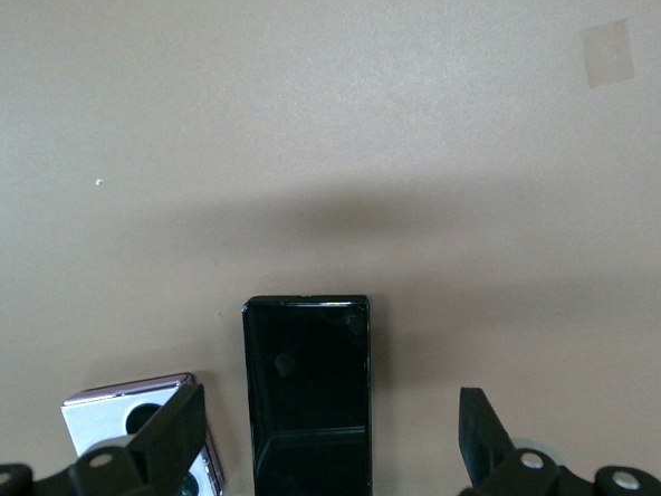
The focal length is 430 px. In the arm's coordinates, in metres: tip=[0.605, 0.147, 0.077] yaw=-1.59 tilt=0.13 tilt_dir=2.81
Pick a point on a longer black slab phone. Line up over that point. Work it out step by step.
Longer black slab phone: pixel (306, 342)
Where the gripper would land: (347, 317)
Offset right in the image ≈ -0.024 m
Offset up in the image ≈ -0.014 m
Image right, in the arm's axes = (cos(yaw), sin(yaw)) = (cos(-1.59), sin(-1.59)) = (-0.019, -1.000)
Image up, in the arm's axes = (-sin(yaw), cos(yaw)) = (1.000, -0.019)
Move = offset right · image right + offset up · image up = -0.024 · (-0.019, -1.000) + (-0.014) · (1.000, -0.019) = (-0.014, 0.024) m
Target = tip + move = (0.605, 0.147) + (-0.014, 0.024) = (0.591, 0.171) m
Length of the move = √((-0.014)² + 0.024²) = 0.028 m
Lined up already (within 0.02 m)? 0.028 ≥ 0.02, so no
